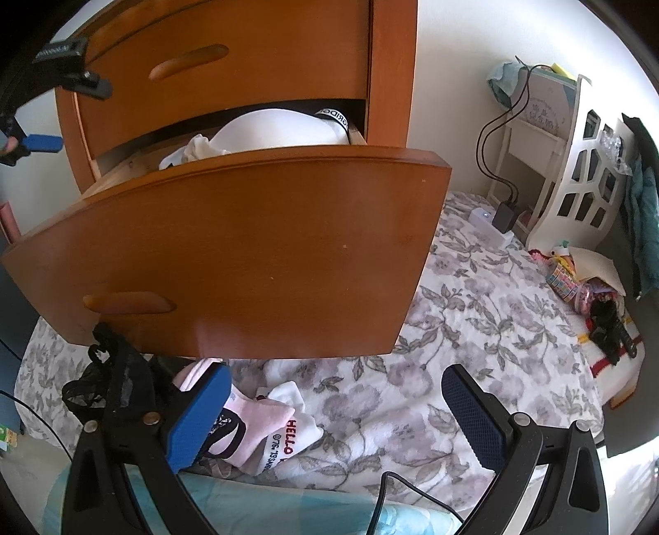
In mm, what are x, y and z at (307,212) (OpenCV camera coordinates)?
(-10, -30, 94)

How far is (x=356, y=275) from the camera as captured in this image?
0.120 metres

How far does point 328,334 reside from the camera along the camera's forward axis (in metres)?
0.158

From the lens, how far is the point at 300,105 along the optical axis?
0.222 m

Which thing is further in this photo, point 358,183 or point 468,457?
point 468,457

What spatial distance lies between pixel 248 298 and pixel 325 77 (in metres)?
0.225

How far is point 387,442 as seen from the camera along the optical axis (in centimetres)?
23.6

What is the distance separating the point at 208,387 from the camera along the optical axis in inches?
3.26

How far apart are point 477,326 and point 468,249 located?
0.188 metres

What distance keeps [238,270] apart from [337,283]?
1.90 inches

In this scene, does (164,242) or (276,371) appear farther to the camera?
(276,371)

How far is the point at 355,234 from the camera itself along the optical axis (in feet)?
0.335

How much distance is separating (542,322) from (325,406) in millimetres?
396

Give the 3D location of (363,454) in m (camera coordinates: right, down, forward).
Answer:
(0.032, 0.175, 0.227)

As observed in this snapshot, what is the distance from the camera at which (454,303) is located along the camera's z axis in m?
0.365

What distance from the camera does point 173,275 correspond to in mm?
112

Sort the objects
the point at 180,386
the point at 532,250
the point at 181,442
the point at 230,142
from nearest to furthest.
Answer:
1. the point at 181,442
2. the point at 180,386
3. the point at 230,142
4. the point at 532,250

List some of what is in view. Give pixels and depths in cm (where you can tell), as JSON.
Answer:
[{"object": "floral bedspread", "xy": [474, 329], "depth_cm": 33.3}, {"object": "white bedside shelf", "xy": [556, 155]}, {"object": "charger", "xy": [504, 216], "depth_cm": 43.1}, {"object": "white cup", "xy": [280, 128], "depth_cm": 18.7}]
